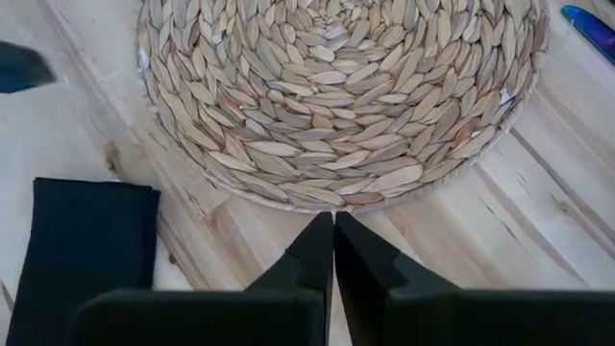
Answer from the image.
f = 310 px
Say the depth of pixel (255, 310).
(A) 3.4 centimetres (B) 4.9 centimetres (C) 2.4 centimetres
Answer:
(A)
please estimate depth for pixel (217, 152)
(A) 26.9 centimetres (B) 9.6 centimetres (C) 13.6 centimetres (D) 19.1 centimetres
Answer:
(A)
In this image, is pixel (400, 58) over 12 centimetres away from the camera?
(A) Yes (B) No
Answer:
(A)
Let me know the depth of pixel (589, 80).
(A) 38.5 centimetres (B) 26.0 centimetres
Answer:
(B)
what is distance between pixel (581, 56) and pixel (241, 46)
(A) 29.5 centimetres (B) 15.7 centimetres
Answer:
(A)
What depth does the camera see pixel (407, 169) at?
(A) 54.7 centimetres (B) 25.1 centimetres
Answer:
(B)
